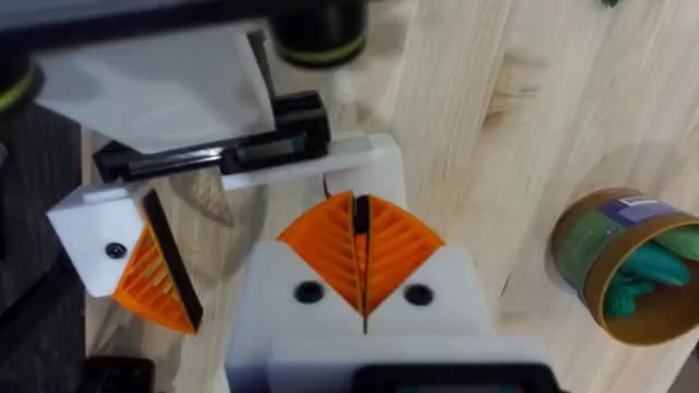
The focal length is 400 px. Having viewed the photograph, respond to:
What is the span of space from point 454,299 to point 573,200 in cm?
36.5

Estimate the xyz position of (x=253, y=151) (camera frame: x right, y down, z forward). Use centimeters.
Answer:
(-4.4, -1.7, 17.6)

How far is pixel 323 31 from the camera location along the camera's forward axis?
0.07m

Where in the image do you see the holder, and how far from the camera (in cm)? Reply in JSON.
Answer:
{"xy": [590, 257], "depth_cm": 38.1}

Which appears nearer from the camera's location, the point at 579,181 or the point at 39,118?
the point at 579,181

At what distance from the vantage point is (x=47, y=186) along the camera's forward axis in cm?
123.5

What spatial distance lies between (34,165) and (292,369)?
57.76 inches

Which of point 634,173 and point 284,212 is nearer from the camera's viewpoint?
point 284,212

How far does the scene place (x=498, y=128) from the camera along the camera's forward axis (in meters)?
0.40

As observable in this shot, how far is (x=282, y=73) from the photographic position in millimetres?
350

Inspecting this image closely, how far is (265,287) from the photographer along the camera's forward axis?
14.2cm

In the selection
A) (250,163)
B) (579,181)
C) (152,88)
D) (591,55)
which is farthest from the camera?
(579,181)

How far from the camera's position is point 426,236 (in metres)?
0.17

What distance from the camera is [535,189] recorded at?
42.5 centimetres

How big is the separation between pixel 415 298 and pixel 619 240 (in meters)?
0.31

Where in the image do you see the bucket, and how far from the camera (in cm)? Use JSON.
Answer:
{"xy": [615, 264], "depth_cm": 35.2}

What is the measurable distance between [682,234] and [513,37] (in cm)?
24.0

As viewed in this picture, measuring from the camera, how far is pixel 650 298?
0.43m

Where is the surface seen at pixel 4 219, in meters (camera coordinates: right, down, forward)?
(-1.104, 0.093, 1.260)
